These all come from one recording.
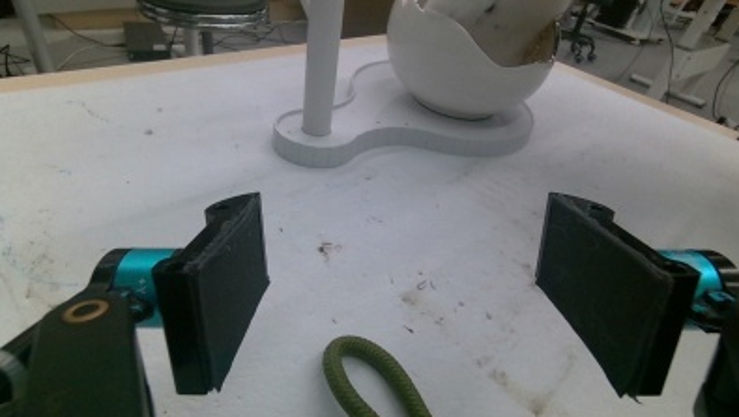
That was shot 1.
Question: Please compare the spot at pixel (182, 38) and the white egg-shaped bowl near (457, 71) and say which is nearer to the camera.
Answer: the white egg-shaped bowl near (457, 71)

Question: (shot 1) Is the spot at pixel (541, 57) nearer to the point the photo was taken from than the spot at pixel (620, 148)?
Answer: yes

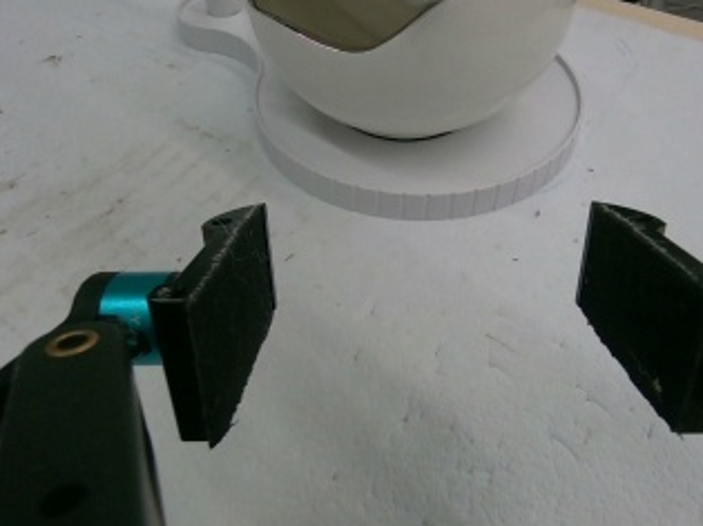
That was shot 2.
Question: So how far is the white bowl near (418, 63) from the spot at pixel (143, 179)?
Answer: 142 millimetres

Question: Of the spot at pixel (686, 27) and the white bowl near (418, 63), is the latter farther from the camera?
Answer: no

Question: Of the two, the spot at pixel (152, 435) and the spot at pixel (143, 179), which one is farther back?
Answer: the spot at pixel (143, 179)

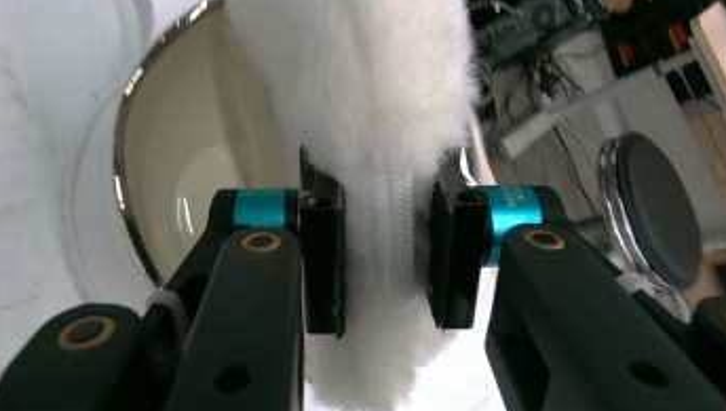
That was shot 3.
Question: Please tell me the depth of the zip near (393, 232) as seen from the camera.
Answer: 101 millimetres

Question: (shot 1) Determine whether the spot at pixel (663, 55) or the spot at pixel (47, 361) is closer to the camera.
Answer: the spot at pixel (47, 361)

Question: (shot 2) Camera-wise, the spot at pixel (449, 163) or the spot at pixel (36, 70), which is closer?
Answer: the spot at pixel (449, 163)

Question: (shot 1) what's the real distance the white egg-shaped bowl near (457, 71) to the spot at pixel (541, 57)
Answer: 71 millimetres

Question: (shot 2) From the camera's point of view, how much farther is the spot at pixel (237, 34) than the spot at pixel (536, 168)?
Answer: 80 millimetres

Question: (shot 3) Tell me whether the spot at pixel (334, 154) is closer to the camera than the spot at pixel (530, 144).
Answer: yes

